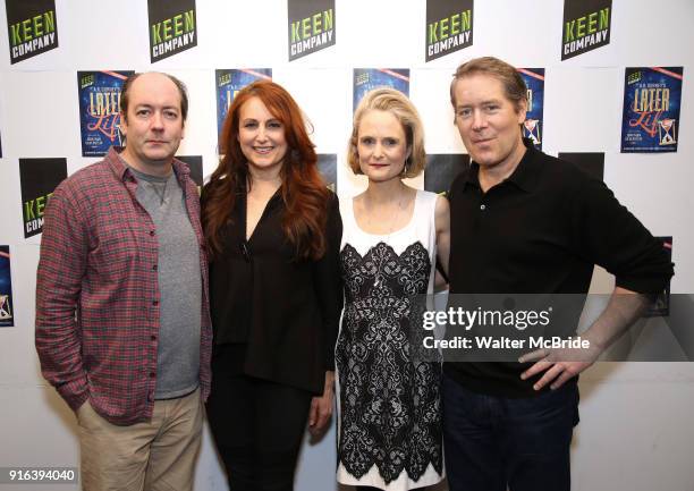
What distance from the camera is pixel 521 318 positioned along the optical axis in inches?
59.2

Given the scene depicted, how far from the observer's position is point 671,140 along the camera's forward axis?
222cm

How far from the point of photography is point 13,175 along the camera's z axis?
2.22 metres

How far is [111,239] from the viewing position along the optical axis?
4.80 feet

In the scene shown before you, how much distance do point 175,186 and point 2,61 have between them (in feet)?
3.70

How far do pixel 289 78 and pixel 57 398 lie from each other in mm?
1677

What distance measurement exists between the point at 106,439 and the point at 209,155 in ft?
3.78

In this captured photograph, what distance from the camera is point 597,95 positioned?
2.19 m

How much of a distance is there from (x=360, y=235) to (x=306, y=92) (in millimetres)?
806

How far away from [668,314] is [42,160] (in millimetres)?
2669

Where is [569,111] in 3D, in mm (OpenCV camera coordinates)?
(896, -538, 2199)

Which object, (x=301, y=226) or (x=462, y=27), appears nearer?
(x=301, y=226)

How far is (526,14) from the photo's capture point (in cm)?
214

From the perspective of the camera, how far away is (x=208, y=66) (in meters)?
2.17

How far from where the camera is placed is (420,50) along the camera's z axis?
7.09ft

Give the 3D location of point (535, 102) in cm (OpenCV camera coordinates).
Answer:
(76, -57, 220)

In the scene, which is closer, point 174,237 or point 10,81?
point 174,237

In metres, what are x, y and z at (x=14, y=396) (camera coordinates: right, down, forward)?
(-1.42, 0.64, 2.34)

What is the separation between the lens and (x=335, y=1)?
7.00ft

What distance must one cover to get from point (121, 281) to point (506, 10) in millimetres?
1730

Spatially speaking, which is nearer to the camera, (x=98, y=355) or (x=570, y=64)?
(x=98, y=355)
